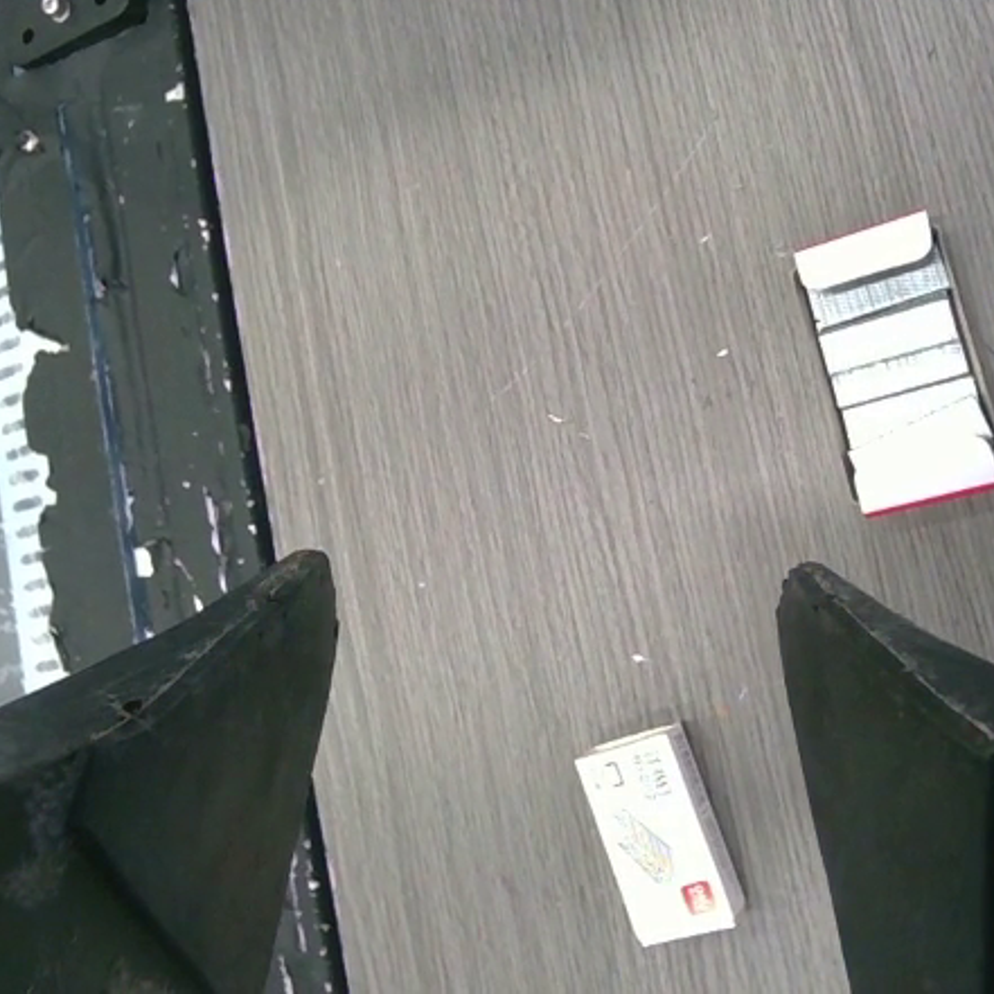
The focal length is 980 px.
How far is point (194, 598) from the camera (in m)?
0.361
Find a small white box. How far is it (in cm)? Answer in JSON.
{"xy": [675, 875], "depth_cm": 27.4}
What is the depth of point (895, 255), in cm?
25.2
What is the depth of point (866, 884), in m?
0.107
